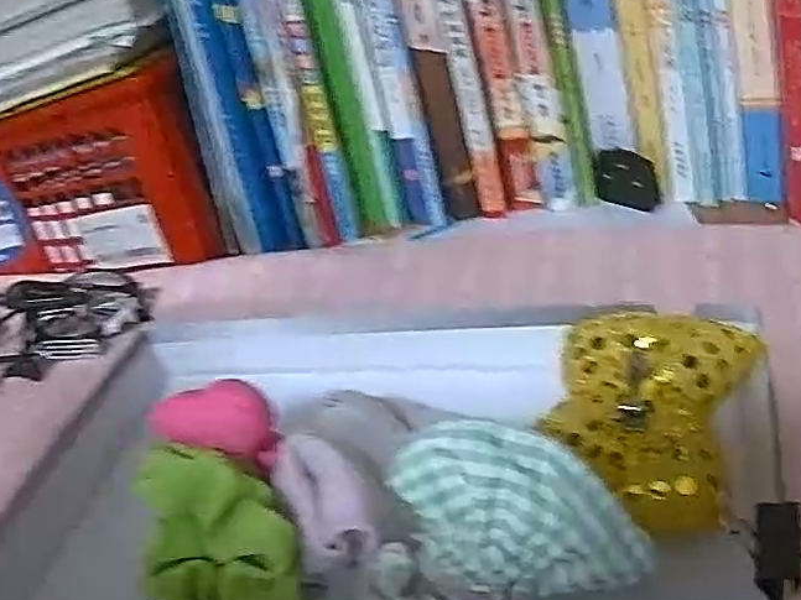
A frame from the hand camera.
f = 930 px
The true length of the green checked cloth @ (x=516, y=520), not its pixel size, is 75 millimetres.
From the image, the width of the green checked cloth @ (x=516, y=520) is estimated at 49 millimetres.
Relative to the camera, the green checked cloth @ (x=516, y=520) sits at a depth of 262 millimetres.
